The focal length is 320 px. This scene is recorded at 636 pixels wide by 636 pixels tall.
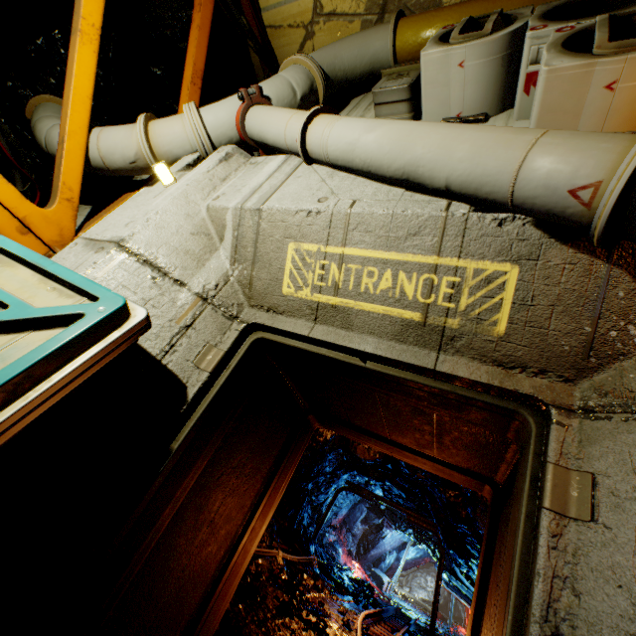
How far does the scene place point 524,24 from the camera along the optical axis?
2.60 meters

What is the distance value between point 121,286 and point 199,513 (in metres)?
1.81

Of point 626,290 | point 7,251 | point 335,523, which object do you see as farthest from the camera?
point 335,523

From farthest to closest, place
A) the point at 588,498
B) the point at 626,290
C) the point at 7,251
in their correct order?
the point at 7,251 > the point at 626,290 > the point at 588,498

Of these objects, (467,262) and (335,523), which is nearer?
(467,262)

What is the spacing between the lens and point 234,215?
2.63 metres

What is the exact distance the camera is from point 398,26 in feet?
12.3

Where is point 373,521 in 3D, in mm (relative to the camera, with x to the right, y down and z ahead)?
(3618, 13330, 20859)

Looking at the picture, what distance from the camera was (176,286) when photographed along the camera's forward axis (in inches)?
97.0

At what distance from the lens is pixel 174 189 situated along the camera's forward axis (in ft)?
9.42

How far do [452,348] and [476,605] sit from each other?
1.94m

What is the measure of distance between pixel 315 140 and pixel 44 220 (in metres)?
2.86

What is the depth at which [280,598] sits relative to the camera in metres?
5.88

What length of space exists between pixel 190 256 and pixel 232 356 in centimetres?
90

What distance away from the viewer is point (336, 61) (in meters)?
3.92

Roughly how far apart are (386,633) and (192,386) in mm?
10455

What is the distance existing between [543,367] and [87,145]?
4558 mm

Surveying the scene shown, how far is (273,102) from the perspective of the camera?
137 inches

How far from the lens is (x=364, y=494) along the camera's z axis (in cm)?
1466

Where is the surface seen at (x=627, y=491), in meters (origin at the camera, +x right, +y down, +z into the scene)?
(1.14, 0.64, 1.17)

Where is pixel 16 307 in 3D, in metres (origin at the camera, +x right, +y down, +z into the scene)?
(-1.58, -0.05, 1.67)

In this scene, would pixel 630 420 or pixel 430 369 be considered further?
pixel 430 369

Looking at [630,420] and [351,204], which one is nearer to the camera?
[630,420]
